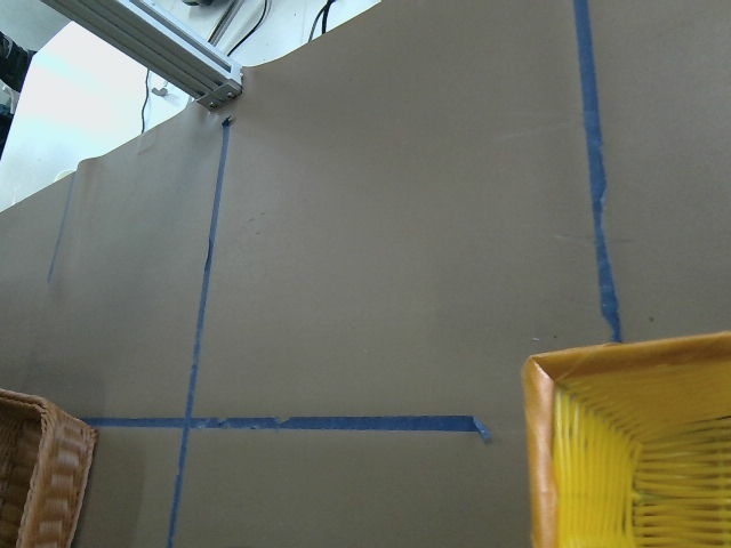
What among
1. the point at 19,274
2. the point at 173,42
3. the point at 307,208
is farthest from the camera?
the point at 19,274

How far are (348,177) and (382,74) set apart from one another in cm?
10.4

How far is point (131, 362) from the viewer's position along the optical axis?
2.010 feet

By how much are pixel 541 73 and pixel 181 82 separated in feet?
1.376

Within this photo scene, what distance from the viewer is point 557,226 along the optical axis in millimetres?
351

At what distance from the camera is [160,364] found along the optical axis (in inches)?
22.72

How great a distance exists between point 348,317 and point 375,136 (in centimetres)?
16.8

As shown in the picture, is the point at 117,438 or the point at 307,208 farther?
the point at 117,438

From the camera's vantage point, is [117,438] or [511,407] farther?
[117,438]

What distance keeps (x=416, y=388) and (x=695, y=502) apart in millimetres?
178

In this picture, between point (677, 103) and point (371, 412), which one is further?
point (371, 412)

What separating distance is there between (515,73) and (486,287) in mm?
170

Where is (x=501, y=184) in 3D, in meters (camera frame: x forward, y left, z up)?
(0.386, -0.099, 0.064)

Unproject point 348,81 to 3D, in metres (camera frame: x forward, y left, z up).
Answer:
(0.522, 0.018, 0.189)

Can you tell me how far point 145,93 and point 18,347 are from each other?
525 mm

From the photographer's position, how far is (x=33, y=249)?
2.929 feet

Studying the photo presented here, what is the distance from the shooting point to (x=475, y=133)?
41.3cm

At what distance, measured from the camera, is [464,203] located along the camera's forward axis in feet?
1.314

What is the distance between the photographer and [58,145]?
124.5 centimetres

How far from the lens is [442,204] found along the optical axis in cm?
41.3

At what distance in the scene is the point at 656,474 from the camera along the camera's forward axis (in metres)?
0.272

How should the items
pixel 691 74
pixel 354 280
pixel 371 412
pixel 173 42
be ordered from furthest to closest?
pixel 173 42
pixel 354 280
pixel 371 412
pixel 691 74

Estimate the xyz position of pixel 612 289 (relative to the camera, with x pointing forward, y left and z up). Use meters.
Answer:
(0.319, -0.149, -0.010)
